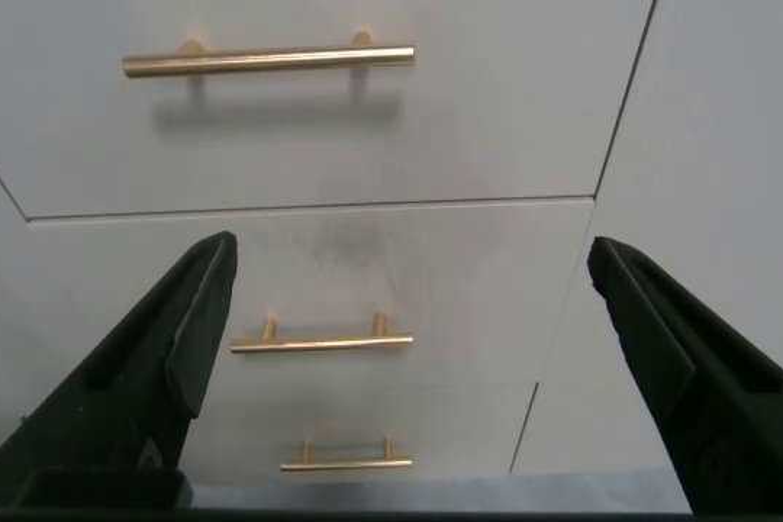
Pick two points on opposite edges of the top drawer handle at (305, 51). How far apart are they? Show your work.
Physical size ≈ 13.0 cm
Edges: (123, 60), (413, 46)
Size in the image = √((413 - 123)² + (60 - 46)²) = 290 px
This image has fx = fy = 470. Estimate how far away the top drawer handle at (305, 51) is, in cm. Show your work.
Distance = focal length · physical size / size in the image = 470 · 13.0 / 290 = 21.1 cm
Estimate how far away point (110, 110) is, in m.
0.25
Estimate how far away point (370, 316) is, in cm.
37.5
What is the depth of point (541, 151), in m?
0.28
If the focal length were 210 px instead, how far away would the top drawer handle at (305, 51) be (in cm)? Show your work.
Distance = focal length · physical size / size in the image = 210 · 13.0 / 290 = 9.4 cm
